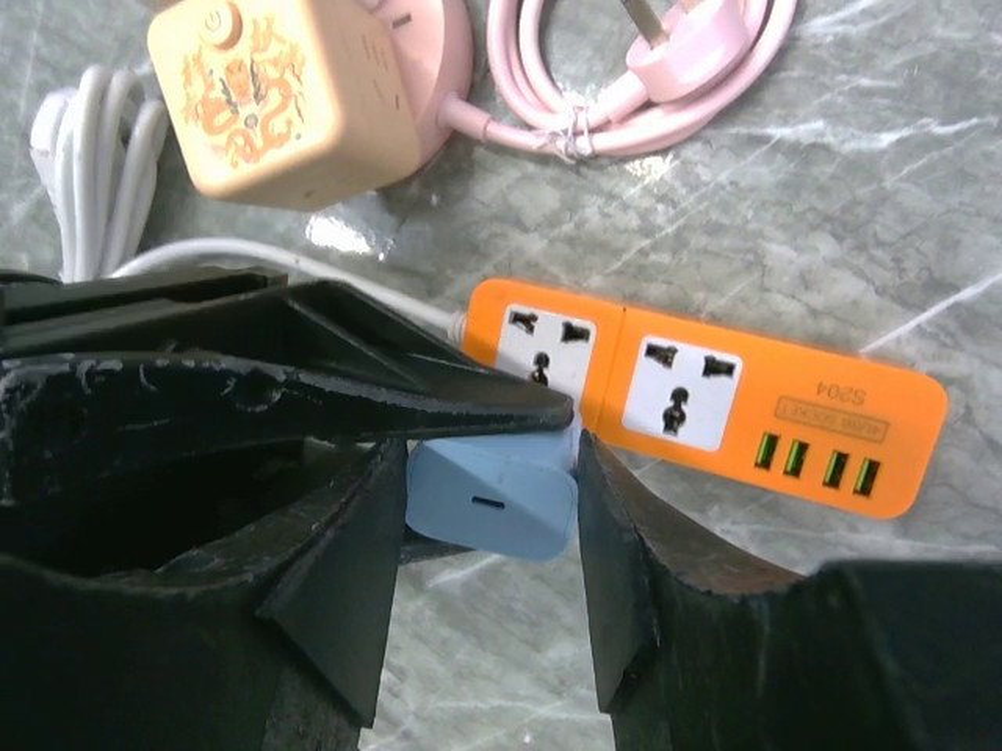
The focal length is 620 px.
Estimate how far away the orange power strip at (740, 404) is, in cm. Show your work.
Real size ≈ 15.8 cm
Endpoints: (465, 336), (933, 453)
Size in pixels = √((933 - 465)² + (453 - 336)²) = 482 px
Distance = focal length · real size / size in pixels = 620 · 15.8 / 482 = 20.3 cm
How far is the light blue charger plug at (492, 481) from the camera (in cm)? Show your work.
Real size ≈ 2.7 cm
Endpoints: (490, 551), (494, 436)
Size in pixels = √((494 - 490)² + (551 - 436)²) = 115 px
Distance = focal length · real size / size in pixels = 620 · 2.7 / 115 = 14.6 cm
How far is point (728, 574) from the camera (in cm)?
6.9
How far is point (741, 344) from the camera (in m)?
0.20
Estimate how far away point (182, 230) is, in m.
0.29
